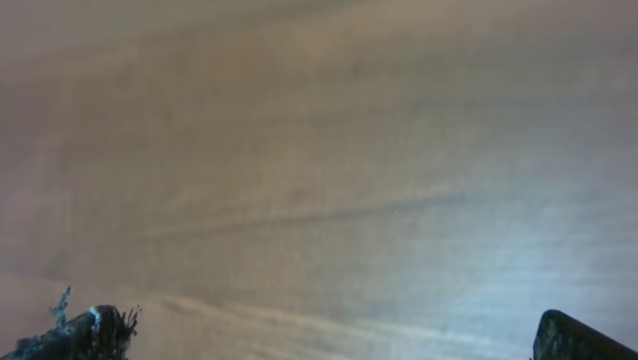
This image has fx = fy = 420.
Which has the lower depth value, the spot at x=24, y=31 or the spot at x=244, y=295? spot at x=244, y=295
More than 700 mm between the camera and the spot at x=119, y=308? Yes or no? No.
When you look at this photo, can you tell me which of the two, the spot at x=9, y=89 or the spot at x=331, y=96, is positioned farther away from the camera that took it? spot at x=9, y=89
